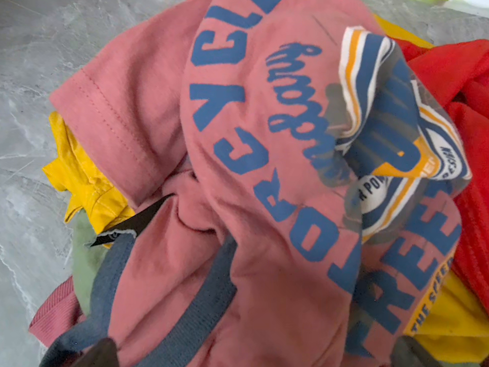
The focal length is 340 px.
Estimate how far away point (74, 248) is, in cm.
24.6
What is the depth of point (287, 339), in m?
0.137
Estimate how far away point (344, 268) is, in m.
0.141
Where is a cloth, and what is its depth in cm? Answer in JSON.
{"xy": [269, 212], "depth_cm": 15.7}
